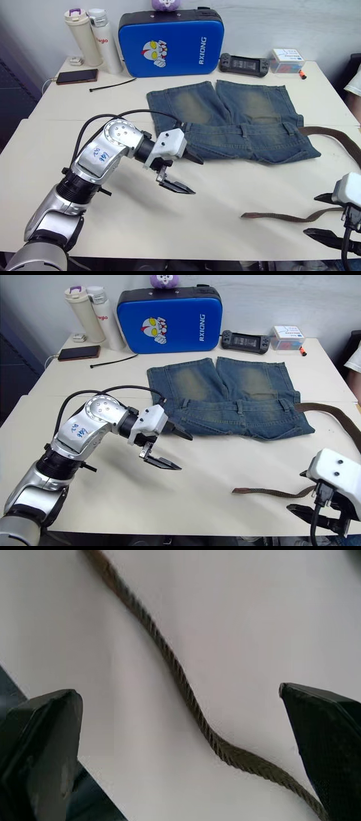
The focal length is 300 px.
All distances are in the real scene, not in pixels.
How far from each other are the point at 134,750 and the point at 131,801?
0.105 ft

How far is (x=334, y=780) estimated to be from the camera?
0.246 ft

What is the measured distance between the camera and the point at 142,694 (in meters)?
0.174

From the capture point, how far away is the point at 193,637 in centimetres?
18.5

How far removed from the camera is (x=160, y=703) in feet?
0.578

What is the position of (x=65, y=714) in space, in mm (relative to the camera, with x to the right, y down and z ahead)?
(-31, 8, 78)

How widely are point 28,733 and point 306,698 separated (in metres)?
0.072

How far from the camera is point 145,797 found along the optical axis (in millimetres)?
181

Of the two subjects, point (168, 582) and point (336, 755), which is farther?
point (168, 582)

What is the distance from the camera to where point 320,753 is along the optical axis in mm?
81

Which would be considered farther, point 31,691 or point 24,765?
point 31,691

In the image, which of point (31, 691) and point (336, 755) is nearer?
point (336, 755)

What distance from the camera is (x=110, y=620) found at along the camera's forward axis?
0.542 ft

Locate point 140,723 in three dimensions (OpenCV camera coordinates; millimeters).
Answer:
(-24, 23, 175)

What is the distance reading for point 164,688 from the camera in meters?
0.175

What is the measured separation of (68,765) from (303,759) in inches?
2.74

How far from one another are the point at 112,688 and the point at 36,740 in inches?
4.34

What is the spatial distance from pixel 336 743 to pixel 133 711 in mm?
120

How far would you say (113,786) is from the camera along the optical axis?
0.575ft

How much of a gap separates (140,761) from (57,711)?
111 mm

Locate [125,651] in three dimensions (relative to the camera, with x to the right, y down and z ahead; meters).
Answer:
(-0.032, -0.020, 0.169)
